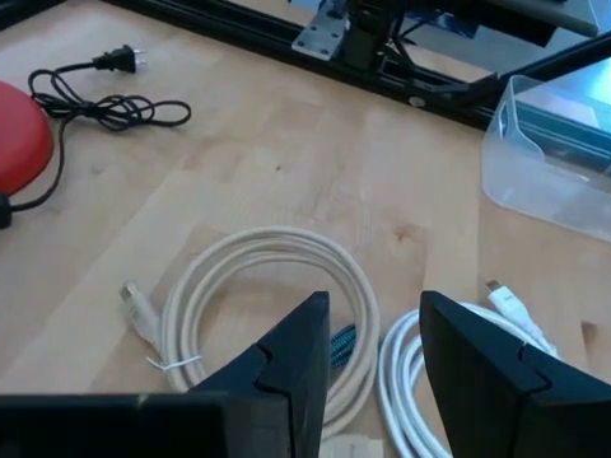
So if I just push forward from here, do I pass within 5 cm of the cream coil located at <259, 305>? Nope.
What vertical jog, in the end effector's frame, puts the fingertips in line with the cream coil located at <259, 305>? Down by 9.3 cm.
